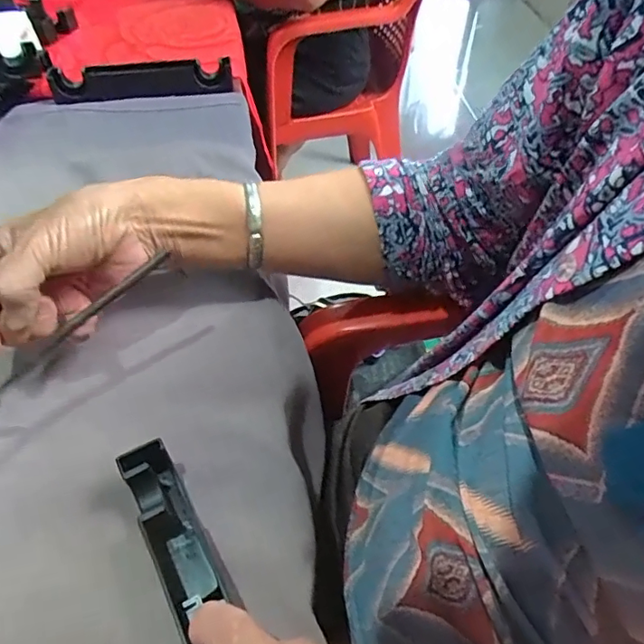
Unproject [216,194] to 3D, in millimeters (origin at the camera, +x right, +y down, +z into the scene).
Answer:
(-68, -82, 335)

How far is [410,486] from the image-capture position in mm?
283

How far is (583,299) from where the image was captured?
0.706ft

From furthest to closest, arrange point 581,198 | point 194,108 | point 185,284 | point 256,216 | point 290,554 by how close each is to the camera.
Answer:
point 194,108 > point 185,284 > point 256,216 > point 290,554 > point 581,198

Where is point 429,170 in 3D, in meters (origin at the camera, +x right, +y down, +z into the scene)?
(0.072, -0.102, 0.358)

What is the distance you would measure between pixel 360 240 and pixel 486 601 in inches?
8.62

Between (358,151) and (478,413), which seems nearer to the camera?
(478,413)

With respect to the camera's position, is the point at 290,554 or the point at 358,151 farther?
the point at 358,151

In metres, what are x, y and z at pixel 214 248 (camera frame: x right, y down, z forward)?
(-0.070, -0.048, 0.338)

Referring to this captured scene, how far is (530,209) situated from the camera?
286 millimetres

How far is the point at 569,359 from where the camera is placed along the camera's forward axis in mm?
215

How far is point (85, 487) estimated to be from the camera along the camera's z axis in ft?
0.920

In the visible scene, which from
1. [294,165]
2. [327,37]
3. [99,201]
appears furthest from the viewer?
[294,165]

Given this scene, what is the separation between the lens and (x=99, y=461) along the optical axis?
0.947 feet

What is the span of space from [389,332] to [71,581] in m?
0.262

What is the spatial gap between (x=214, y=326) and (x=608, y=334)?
0.239 m

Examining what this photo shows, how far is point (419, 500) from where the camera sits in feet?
0.874

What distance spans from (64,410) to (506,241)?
0.957 ft

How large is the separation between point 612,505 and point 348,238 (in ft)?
0.724

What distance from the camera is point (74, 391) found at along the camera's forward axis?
32.2 cm

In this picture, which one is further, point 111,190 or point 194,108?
point 194,108

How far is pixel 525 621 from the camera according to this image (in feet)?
0.704

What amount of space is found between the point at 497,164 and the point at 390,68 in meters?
0.835
